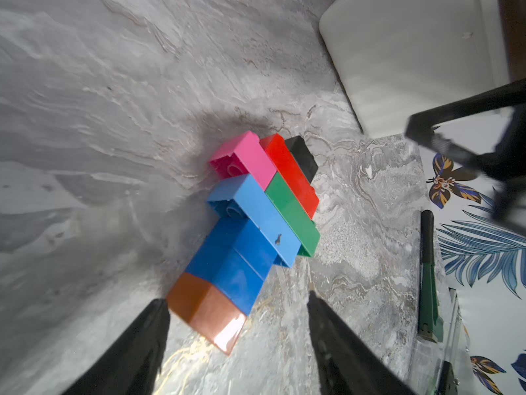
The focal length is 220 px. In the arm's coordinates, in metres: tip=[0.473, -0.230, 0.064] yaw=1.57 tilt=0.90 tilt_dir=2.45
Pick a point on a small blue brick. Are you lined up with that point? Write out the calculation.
Small blue brick: pixel (238, 199)
Going straight down, the gripper lands at: (216, 301)
Gap right in the picture ≈ 0.011 m
Gap up in the picture ≈ 0.048 m
Picture right, in the arm's axes = (cos(yaw), sin(yaw)) = (cos(1.57), sin(1.57)) = (0.001, 1.000)
Picture up, in the arm's axes = (-sin(yaw), cos(yaw)) = (-1.000, 0.001)
Move = gap right × picture right + gap up × picture up = 0.011 × (0.001, 1.000) + 0.048 × (-1.000, 0.001) = (-0.048, 0.011) m
Goal = tip + move = (0.473, -0.230) + (-0.048, 0.011) = (0.425, -0.219) m
Length of the move = √((-0.048)² + 0.011²) = 0.049 m
Lined up (within 0.02 m)? 0.049 ≥ 0.02, so no
